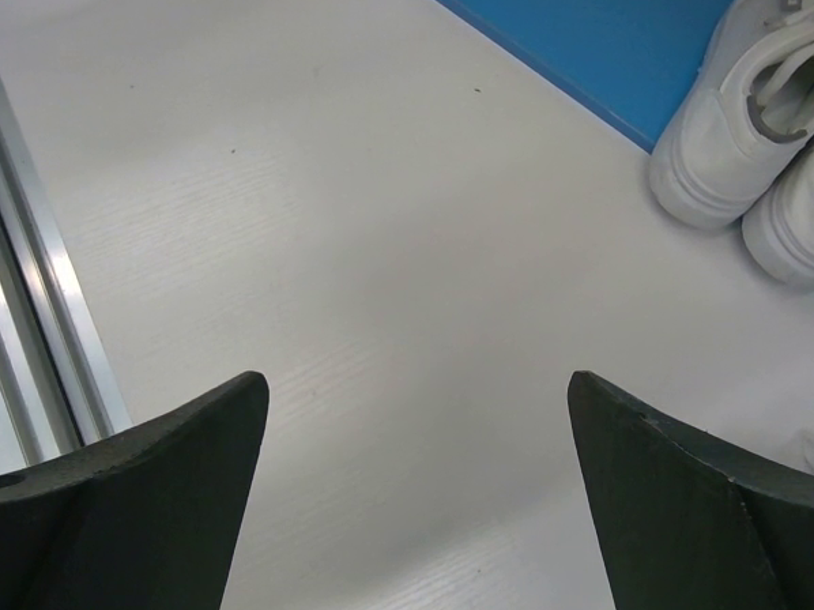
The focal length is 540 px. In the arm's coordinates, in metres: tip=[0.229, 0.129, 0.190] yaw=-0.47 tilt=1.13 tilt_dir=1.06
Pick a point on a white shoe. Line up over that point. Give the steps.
White shoe: pixel (786, 56)
Going straight down, the gripper lands at: (393, 423)
Offset right in the image ≈ 0.220 m
Offset up in the image ≈ 0.207 m
Image right, in the arm's axes = (cos(yaw), sin(yaw)) = (cos(-0.47), sin(-0.47)) = (0.892, -0.453)
Image up, in the arm's axes = (-sin(yaw), cos(yaw)) = (0.453, 0.892)
Move = offset right × image right + offset up × image up = 0.220 × (0.892, -0.453) + 0.207 × (0.453, 0.892) = (0.290, 0.085) m
Target = tip + move = (0.229, 0.129) + (0.290, 0.085) = (0.519, 0.214) m
Length of the move = √(0.290² + 0.085²) = 0.302 m
Lined up before the move (within 0.02 m)? 0.302 ≥ 0.02, so no
